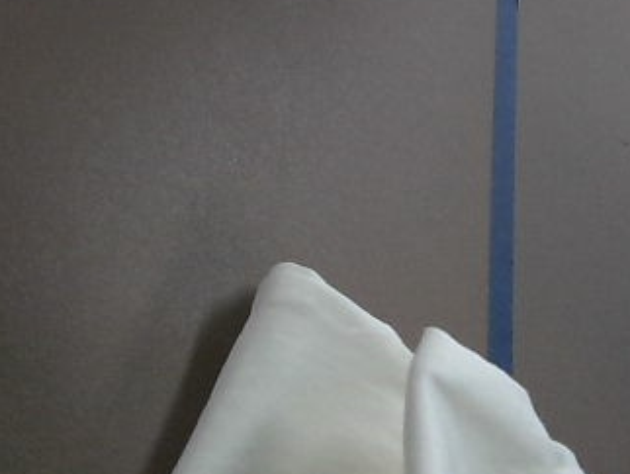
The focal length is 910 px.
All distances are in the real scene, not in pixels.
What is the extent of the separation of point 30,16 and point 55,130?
0.029 metres

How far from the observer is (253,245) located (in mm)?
234

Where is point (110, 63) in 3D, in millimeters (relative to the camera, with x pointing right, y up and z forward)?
(-50, 43, 226)

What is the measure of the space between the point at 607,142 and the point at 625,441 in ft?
0.353

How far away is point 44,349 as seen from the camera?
0.199 m

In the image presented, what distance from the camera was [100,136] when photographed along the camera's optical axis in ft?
0.719

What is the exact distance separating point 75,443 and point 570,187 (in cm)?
18.8

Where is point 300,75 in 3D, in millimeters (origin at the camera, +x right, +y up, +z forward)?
(-4, 46, 257)

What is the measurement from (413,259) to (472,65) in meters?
0.077

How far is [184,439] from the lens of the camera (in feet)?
0.691

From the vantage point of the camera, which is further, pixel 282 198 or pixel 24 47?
pixel 282 198

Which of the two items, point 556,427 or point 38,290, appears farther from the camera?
point 556,427

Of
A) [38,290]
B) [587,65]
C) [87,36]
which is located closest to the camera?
[38,290]

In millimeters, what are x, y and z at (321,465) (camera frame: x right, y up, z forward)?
(2, -55, 223)

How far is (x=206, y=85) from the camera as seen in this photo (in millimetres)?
239

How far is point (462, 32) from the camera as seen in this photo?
0.984ft

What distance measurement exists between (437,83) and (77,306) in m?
0.138

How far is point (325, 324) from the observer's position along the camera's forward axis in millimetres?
232

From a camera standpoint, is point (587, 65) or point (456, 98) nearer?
point (456, 98)

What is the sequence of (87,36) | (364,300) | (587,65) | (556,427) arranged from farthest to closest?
(587,65) → (556,427) → (364,300) → (87,36)

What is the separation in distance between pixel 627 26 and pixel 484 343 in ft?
0.539

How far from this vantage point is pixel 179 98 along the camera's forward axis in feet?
0.766

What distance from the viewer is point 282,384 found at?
222 mm
